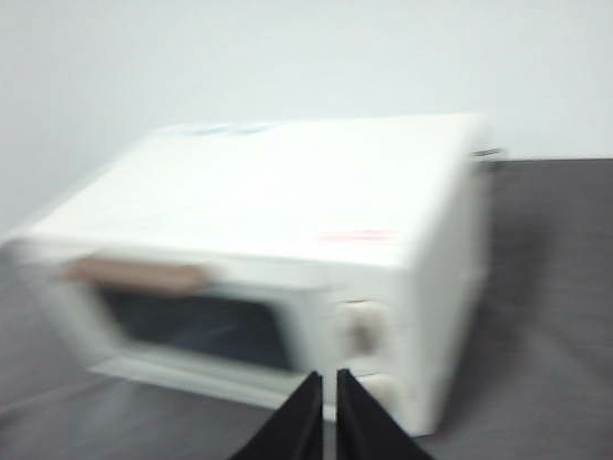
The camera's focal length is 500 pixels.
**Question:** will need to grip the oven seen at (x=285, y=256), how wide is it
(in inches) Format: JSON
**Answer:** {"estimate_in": 10.7}

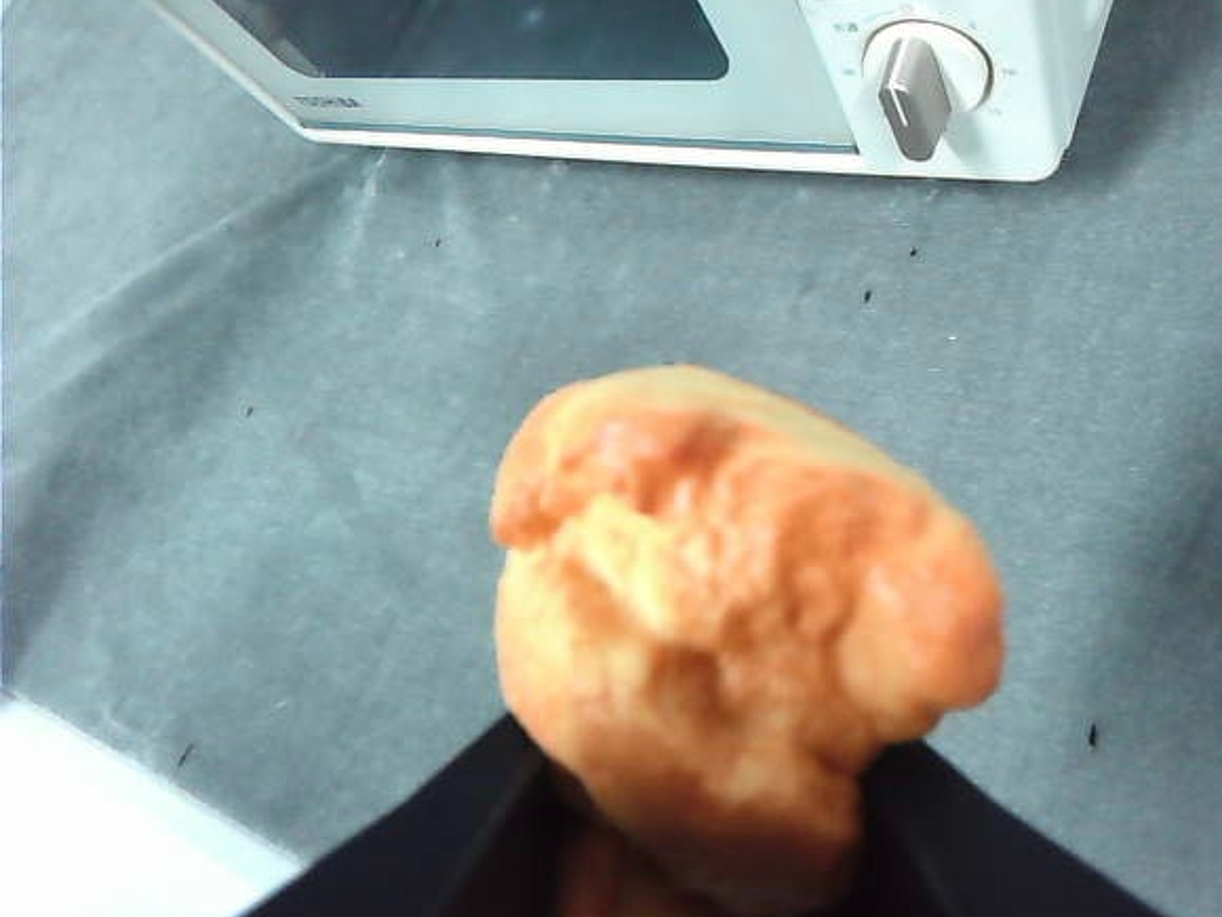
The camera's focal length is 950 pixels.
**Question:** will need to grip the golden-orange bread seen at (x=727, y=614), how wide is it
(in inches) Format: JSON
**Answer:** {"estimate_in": 1.8}

